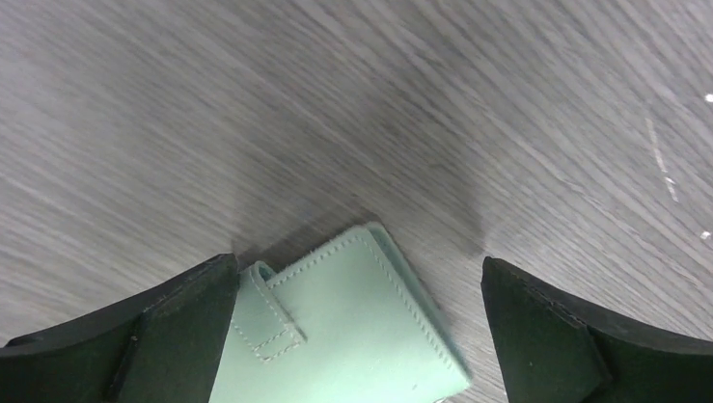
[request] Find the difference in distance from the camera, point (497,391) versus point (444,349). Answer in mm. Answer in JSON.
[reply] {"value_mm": 41}
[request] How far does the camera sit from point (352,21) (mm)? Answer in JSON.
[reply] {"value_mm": 120}
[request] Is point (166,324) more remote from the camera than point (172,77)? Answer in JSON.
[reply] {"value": false}
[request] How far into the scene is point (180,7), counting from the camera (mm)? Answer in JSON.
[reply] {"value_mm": 117}
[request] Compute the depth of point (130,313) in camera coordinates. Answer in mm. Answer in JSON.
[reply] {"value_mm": 91}
